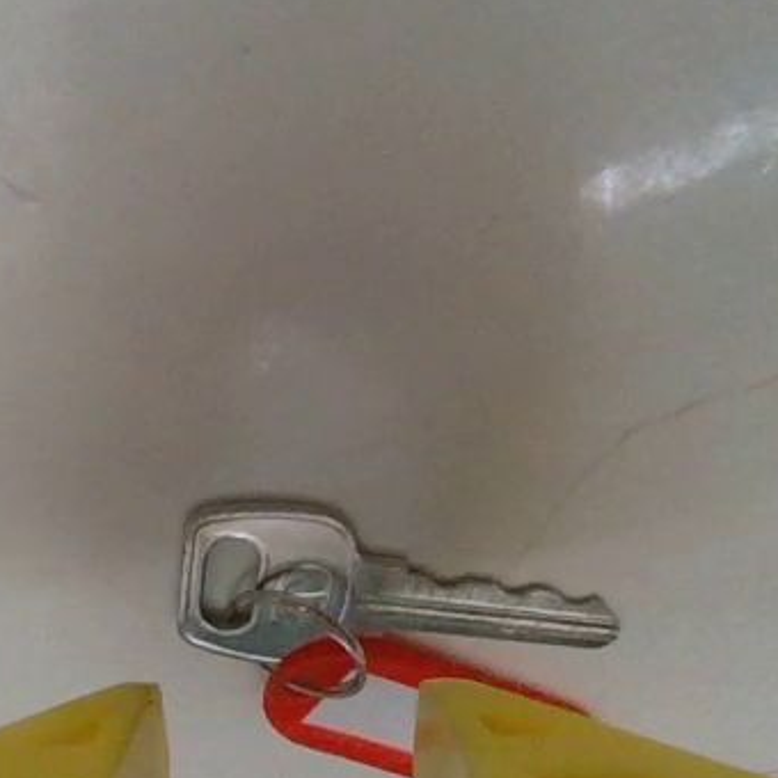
- end effector to the red tag located at x=287, y=710 axial: 19 millimeters
